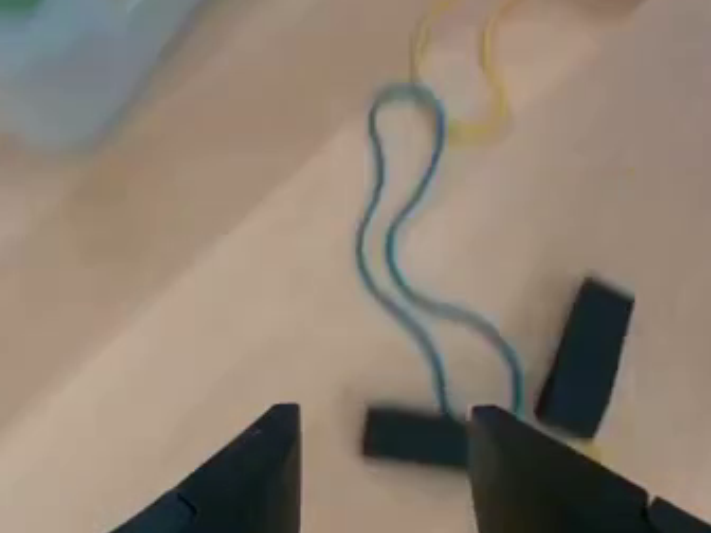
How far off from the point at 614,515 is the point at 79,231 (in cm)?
21.8

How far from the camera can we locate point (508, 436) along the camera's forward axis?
0.303 feet

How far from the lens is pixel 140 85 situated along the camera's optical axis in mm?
262

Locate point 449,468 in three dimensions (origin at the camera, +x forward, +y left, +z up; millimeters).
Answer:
(235, -32, -70)

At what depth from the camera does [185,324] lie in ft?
0.793

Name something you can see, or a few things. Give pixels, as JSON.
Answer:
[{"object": "thin blue band", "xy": [392, 233]}]

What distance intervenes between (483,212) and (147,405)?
0.487 ft

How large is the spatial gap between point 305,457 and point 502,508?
0.158 metres

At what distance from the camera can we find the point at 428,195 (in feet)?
0.903

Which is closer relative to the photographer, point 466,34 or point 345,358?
point 345,358

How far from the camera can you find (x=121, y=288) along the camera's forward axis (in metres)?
0.240

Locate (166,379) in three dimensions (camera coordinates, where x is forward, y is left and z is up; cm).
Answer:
(23.5, 6.7, -4.0)

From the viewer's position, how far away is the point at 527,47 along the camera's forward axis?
0.303m

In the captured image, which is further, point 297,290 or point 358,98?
point 358,98

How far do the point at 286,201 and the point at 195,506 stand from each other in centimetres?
20.1

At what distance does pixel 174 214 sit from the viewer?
0.826 ft

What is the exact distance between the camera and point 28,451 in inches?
8.62

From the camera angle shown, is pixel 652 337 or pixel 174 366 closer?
pixel 174 366
